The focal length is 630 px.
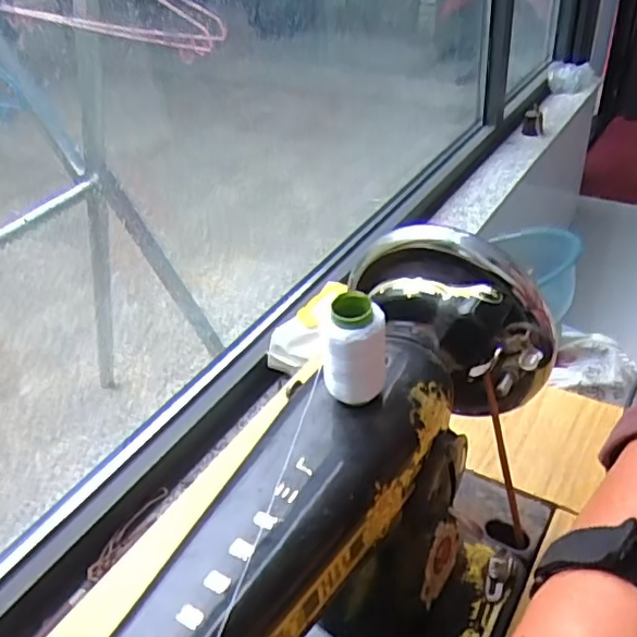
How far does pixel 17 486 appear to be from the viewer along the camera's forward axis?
1.744m

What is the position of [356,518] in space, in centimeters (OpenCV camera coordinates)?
(1.6, 8.6, 26.8)

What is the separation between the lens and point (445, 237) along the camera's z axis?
13.92 inches

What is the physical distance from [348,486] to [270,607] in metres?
0.057

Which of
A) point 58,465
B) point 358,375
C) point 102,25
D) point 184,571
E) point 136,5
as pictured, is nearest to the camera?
point 184,571

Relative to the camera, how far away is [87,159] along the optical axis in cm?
136.4

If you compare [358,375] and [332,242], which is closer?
[358,375]

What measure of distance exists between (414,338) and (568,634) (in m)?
0.171

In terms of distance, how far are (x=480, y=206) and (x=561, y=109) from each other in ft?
2.079

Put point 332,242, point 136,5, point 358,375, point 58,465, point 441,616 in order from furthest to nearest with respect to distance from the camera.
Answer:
point 332,242
point 58,465
point 136,5
point 441,616
point 358,375

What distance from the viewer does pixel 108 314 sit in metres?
2.234

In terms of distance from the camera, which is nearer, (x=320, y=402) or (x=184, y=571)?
(x=184, y=571)

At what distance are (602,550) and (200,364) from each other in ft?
6.155

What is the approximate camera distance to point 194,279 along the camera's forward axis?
2.443 meters

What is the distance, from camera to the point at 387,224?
1.266 metres

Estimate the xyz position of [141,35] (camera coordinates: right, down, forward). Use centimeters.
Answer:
(-31.4, -50.2, 116.6)

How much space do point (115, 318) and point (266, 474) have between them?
6.878 ft

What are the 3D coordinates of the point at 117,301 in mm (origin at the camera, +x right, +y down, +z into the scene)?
(-698, -59, 2241)

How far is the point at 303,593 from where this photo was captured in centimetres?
25.0

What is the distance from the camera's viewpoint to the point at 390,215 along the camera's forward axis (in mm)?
1284

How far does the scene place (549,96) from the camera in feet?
5.886

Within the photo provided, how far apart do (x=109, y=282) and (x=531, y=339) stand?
6.714ft

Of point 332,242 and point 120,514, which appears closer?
point 120,514
